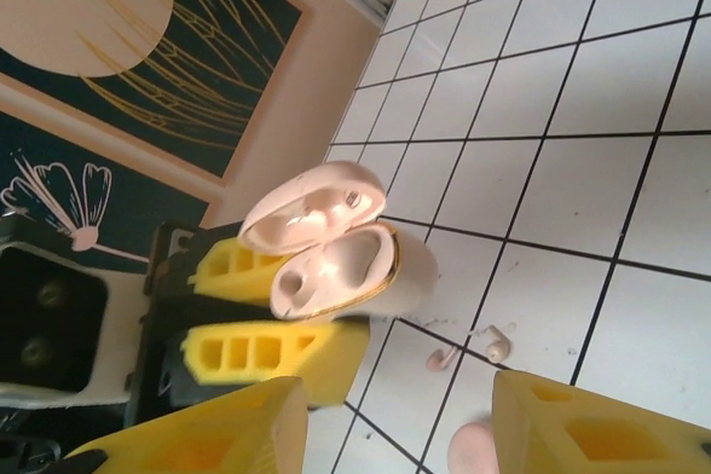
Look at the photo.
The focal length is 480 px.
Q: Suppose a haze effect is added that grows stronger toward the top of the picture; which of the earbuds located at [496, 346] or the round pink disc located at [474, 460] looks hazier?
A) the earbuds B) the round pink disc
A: A
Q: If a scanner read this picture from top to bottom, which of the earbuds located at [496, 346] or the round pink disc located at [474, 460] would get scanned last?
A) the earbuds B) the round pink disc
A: B
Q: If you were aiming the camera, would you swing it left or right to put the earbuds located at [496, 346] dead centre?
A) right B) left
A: A
